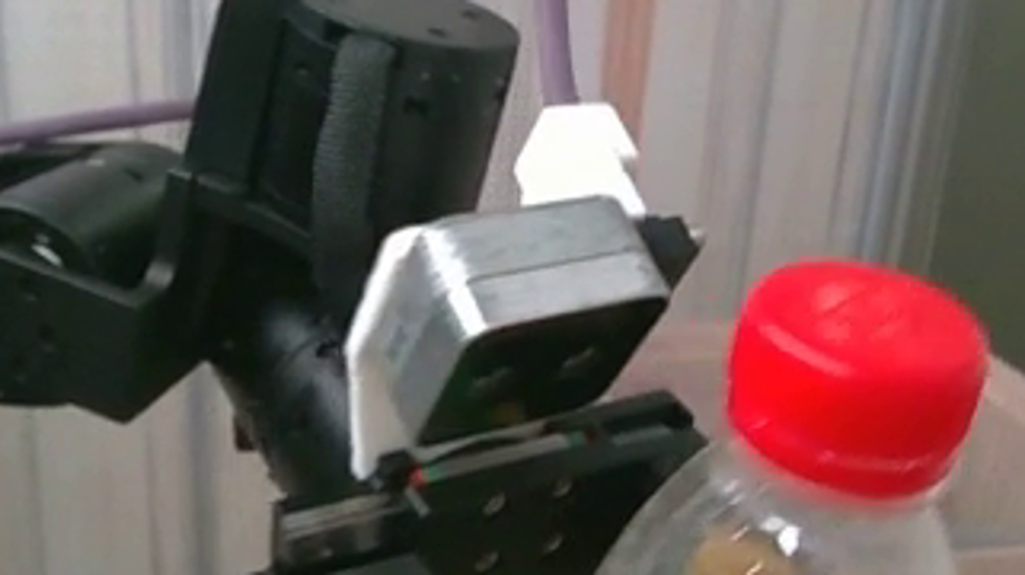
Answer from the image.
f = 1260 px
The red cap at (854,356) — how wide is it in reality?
3.1cm

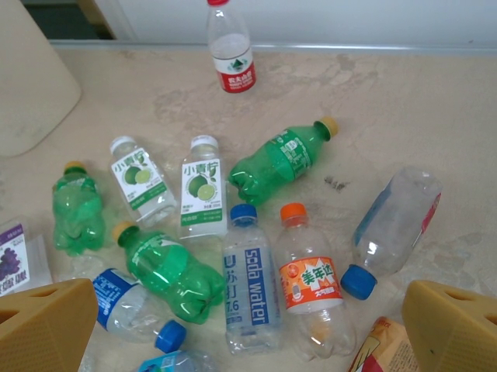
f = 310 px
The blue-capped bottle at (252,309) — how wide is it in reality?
5.0cm

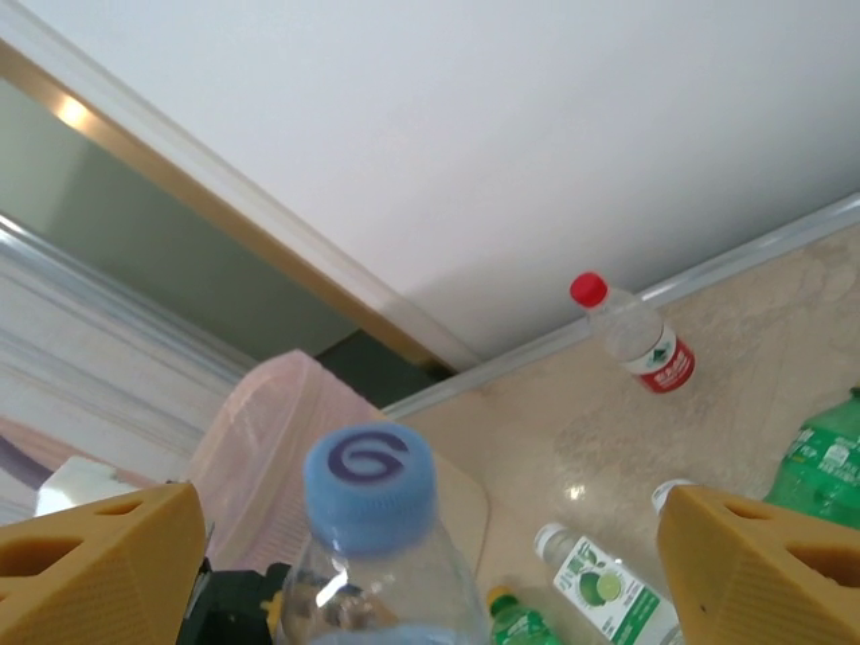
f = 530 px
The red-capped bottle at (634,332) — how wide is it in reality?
5.8cm

